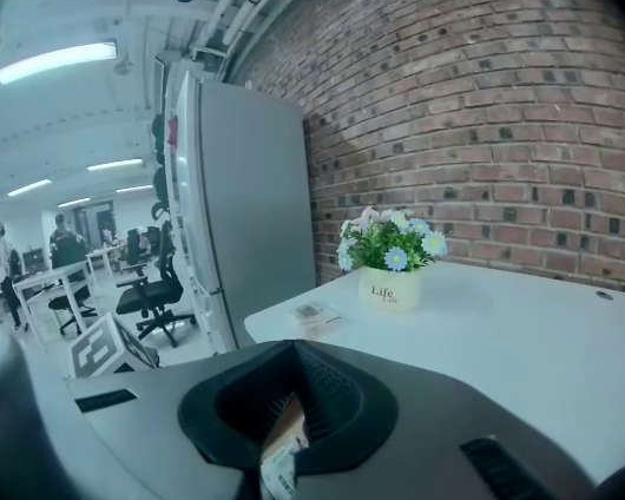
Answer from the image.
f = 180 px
<question>Estimate depth: the surface at 150,320. Round it.</question>
<answer>The depth is 123 centimetres.</answer>
<question>Which is the more faraway one, the surface at 166,343 or the surface at 225,285?</question>
<answer>The farther one is the surface at 166,343.</answer>
<question>Which has the larger distance to the camera, the surface at 183,145 or the surface at 435,331?</question>
<answer>Probably the surface at 183,145.</answer>
<question>Of the surface at 206,190 and the surface at 431,311, which one is farther from the camera?</question>
<answer>I think the surface at 206,190.</answer>
